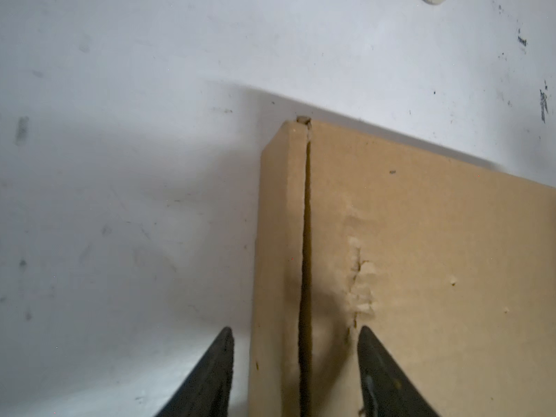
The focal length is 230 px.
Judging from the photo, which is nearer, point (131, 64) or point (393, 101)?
point (131, 64)

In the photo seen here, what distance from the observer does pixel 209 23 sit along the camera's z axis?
0.138 meters

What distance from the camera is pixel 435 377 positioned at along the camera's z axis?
0.380 feet

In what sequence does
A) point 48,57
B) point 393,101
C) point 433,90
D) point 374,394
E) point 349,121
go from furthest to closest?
point 433,90, point 393,101, point 349,121, point 48,57, point 374,394

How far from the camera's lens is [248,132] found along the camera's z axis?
0.142 m

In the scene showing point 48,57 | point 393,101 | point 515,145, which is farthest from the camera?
point 515,145

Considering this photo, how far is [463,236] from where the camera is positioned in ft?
0.452

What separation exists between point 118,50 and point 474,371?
249 mm

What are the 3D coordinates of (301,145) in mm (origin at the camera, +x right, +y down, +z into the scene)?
(10, -26, 100)

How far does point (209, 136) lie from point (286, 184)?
6.2 cm

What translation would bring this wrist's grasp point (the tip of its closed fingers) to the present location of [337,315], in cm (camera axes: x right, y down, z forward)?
(1.9, -0.7, 0.3)

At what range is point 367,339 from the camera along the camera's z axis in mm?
85

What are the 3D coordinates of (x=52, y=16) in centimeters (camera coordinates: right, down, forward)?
(-10.2, -8.2, 11.2)

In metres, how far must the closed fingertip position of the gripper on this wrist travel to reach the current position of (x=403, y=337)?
0.058

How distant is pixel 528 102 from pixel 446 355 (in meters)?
0.375

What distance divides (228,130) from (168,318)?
9.8 cm

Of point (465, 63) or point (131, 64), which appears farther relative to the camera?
point (465, 63)

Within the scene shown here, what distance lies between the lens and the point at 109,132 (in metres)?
0.117

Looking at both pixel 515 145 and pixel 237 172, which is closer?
pixel 237 172

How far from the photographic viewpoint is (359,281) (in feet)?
0.343

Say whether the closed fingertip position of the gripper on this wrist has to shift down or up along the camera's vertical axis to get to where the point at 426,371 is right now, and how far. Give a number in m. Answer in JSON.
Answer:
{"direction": "down", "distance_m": 0.028}

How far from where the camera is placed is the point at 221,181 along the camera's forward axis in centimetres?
13.5

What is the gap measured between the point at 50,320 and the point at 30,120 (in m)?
0.080

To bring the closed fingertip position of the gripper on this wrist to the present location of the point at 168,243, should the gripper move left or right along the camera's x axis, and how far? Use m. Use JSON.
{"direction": "left", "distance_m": 0.061}

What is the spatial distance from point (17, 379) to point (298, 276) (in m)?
0.117

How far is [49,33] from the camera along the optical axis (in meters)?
0.111

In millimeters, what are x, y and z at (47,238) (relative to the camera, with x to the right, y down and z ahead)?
(-97, 12, 107)
